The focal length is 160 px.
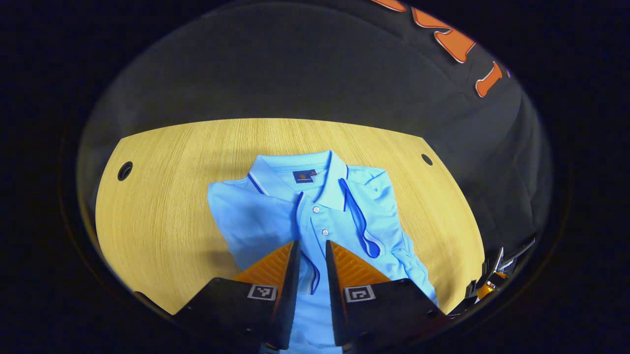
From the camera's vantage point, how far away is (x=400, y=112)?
35.9 cm

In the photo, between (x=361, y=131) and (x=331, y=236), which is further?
(x=361, y=131)

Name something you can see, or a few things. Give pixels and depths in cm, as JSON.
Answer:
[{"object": "polo shirt", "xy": [344, 216], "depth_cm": 22.6}, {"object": "collar", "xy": [332, 186], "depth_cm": 24.6}]

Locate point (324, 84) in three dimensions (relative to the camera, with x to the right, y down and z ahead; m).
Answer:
(0.020, -0.213, 0.254)

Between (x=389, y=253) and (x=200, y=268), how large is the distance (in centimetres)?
26.4

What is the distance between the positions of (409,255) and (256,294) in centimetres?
23.8

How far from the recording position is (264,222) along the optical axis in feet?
0.623

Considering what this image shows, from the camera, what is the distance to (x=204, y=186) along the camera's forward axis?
0.197m

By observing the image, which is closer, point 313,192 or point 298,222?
point 298,222

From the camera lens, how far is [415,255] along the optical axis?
0.197m

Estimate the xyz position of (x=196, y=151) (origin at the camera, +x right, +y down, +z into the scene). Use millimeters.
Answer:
(-218, -61, 227)

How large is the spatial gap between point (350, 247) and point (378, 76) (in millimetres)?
363

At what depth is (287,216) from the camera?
0.203m

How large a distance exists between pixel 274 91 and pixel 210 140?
0.164 meters

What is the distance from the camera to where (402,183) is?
32.1 centimetres

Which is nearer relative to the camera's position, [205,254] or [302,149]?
[205,254]

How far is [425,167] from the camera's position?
0.397 meters

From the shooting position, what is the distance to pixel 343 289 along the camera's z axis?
0.069 meters
